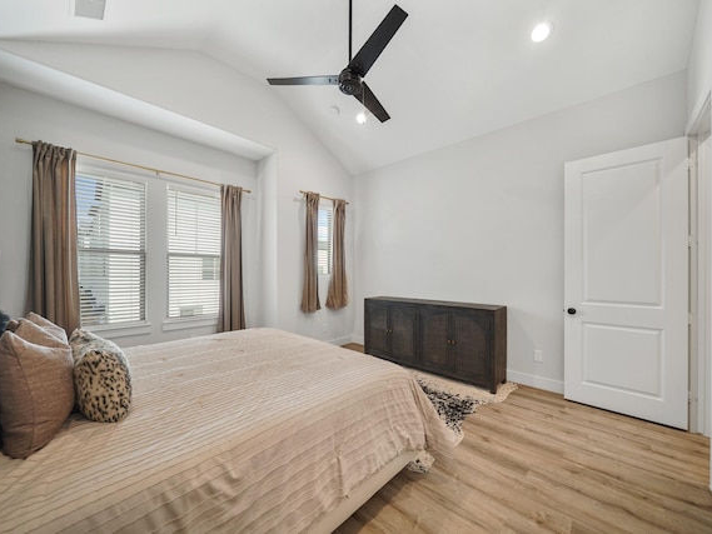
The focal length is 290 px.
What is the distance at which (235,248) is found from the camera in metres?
3.64

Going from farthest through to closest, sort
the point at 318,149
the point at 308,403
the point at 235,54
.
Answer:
1. the point at 318,149
2. the point at 235,54
3. the point at 308,403

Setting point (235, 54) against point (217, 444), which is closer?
point (217, 444)

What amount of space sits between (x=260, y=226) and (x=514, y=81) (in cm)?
329

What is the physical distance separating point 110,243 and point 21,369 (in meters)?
2.51

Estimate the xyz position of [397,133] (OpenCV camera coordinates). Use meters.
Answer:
(0.52, -1.73, 3.79)

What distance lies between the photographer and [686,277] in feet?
7.58

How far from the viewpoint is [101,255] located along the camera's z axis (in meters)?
2.79

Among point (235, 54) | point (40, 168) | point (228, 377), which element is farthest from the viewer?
point (235, 54)

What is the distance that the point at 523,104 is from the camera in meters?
3.03

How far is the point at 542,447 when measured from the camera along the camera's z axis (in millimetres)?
2069

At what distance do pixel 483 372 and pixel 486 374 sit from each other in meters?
0.03

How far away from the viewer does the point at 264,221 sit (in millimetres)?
3931

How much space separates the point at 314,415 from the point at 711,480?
2229mm

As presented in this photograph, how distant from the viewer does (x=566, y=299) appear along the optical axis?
9.16ft

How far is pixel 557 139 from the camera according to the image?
2984 millimetres

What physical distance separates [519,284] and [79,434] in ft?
11.6

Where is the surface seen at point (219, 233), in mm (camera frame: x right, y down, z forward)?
(-1755, -433, 3649)

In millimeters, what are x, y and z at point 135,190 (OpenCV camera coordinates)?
(-2352, -813, 2994)

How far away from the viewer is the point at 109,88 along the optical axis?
2423 mm

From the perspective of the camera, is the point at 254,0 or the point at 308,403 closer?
the point at 308,403

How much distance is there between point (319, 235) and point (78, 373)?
353 centimetres

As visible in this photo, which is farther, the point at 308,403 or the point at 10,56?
the point at 10,56
